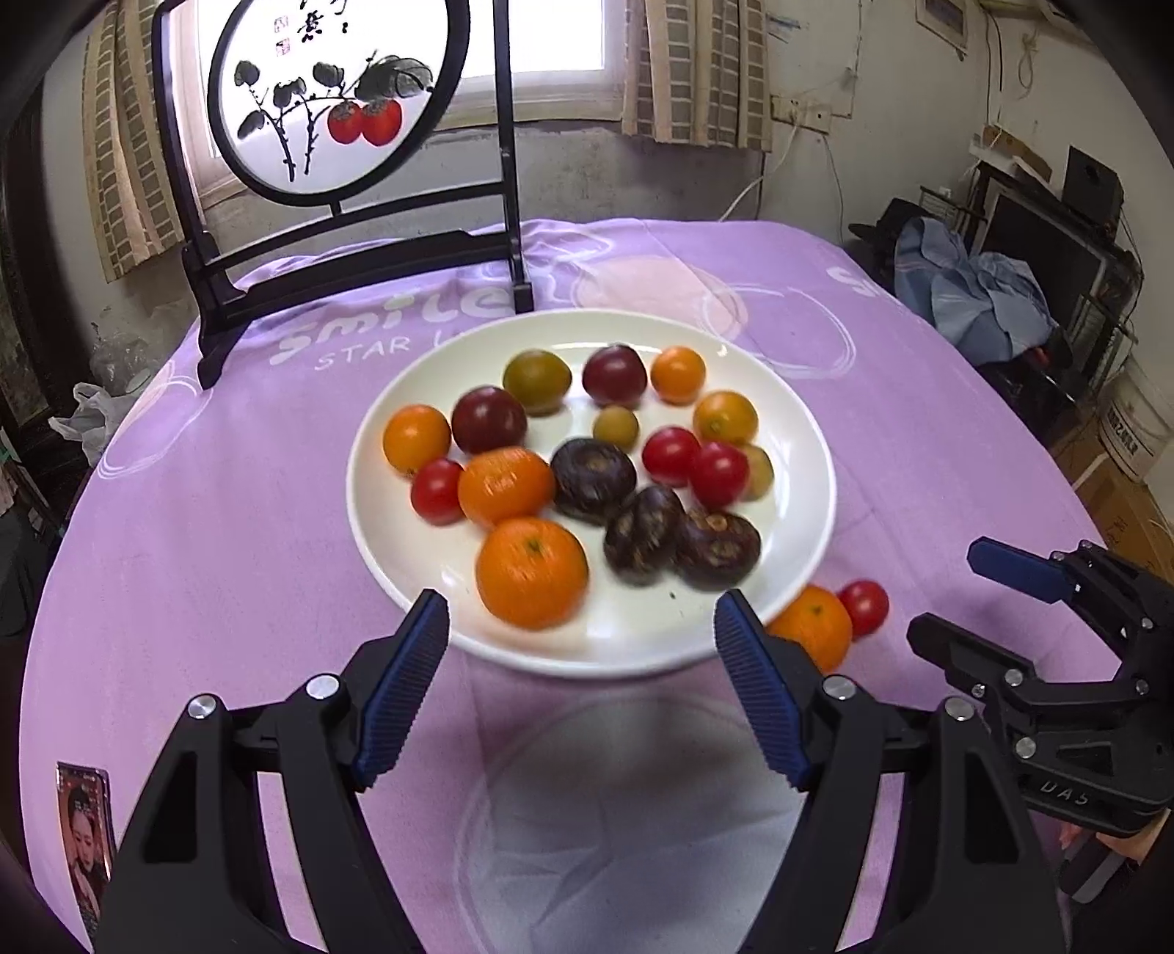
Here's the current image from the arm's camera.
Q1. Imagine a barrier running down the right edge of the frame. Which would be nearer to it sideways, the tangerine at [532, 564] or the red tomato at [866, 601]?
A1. The red tomato

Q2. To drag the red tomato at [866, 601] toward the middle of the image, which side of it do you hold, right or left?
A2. Left

